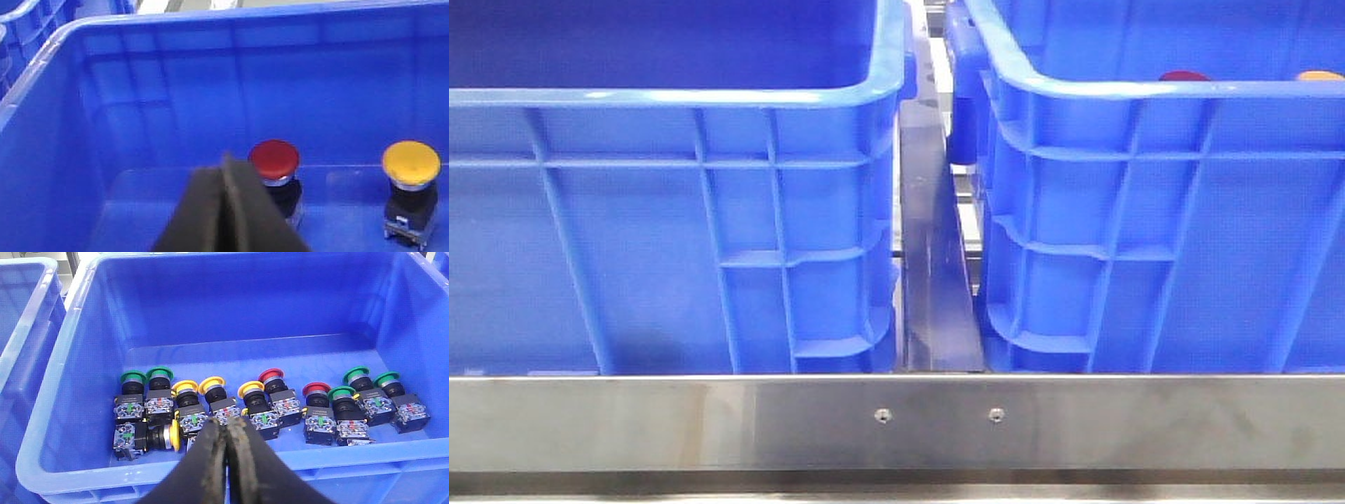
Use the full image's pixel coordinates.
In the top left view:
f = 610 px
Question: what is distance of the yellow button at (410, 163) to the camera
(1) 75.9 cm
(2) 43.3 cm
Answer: 2

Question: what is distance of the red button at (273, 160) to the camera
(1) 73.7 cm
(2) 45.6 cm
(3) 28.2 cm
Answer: 2

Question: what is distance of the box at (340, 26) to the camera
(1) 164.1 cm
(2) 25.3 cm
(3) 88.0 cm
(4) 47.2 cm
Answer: 4

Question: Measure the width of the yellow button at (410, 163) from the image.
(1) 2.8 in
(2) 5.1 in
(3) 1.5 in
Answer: 3

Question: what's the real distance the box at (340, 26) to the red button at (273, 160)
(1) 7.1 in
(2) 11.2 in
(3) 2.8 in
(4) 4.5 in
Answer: 4

